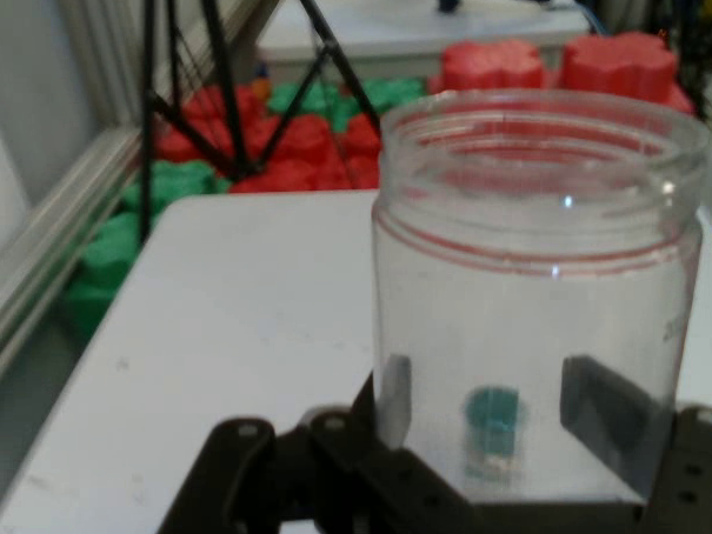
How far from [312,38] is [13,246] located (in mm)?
632

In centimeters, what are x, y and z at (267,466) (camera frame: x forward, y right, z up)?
(13.3, -1.6, -3.7)

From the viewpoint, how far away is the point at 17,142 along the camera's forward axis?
892mm

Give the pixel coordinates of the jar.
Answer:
(534, 299)

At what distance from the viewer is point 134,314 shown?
0.68 m

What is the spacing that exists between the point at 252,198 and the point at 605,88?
429 millimetres

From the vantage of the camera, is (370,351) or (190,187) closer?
(370,351)

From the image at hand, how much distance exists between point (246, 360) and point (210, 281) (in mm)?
132

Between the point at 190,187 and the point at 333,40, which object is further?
the point at 190,187

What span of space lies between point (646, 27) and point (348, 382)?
1765mm

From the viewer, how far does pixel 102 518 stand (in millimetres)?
493

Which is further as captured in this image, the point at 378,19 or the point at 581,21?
the point at 378,19

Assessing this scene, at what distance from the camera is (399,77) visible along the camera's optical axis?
51.94 inches

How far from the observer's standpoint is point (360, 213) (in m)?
0.80

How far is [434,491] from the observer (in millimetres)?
109

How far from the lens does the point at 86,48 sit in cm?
103.4

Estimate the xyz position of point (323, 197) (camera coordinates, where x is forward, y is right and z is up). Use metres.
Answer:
(0.839, -0.039, 0.083)

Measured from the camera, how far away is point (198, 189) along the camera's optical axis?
3.289ft
